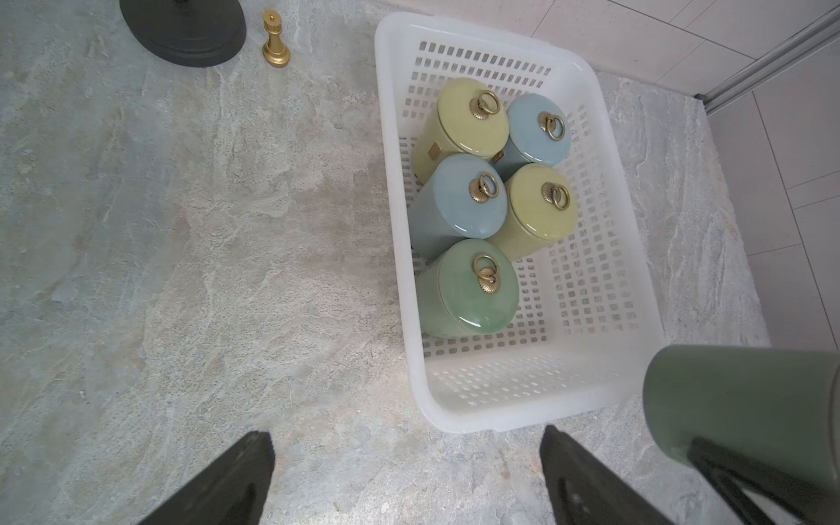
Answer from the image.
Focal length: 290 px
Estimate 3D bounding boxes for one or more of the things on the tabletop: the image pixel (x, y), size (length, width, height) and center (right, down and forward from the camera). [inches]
- gold chess piece: [275, 52]; [0.9, 0.9, 1.8]; [-6.1, -8.7, 12.6] in

